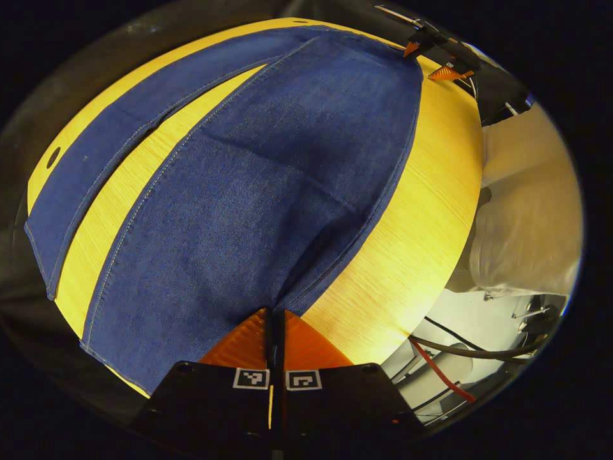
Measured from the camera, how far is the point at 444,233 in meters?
0.157

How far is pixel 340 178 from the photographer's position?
149mm

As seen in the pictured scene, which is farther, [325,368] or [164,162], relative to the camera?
[164,162]

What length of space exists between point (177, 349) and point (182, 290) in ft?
0.204

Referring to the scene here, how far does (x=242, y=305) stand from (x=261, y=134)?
0.151 meters

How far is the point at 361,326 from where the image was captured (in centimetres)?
13.6

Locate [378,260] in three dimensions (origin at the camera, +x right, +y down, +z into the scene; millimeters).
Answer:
(55, 26, 146)

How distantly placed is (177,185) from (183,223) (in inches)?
1.49

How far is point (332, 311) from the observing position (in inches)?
5.36

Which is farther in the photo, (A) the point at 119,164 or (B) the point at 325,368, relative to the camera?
(A) the point at 119,164

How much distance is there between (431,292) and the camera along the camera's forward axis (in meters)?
0.147

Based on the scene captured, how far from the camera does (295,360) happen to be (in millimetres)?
75

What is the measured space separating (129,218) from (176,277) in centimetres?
8.1

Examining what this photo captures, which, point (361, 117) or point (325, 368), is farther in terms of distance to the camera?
point (361, 117)

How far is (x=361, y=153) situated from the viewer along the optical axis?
152 millimetres

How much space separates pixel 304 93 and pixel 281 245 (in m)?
0.165

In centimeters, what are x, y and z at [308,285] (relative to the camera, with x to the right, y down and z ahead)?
(0.2, 4.2, 13.3)

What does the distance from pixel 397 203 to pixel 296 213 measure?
8.3cm

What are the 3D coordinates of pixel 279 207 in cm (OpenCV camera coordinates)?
(-1.9, -1.8, 14.0)

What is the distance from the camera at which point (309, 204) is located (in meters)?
0.144

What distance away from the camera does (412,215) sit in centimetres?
15.5
